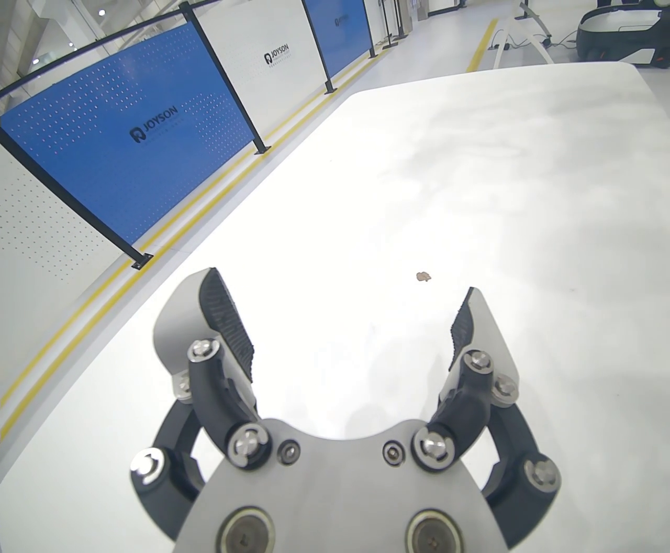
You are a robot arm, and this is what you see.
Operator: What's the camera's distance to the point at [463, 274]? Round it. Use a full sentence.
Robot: The depth at the point at [463, 274] is 0.22 m.
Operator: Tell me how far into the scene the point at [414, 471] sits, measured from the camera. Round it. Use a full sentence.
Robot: By my estimate, the point at [414, 471] is 0.05 m from the camera.
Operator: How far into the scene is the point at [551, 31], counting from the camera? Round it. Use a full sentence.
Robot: The point at [551, 31] appears at a camera distance of 2.17 m.
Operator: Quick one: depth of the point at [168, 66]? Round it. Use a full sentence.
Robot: The camera sees the point at [168, 66] at a depth of 1.57 m.
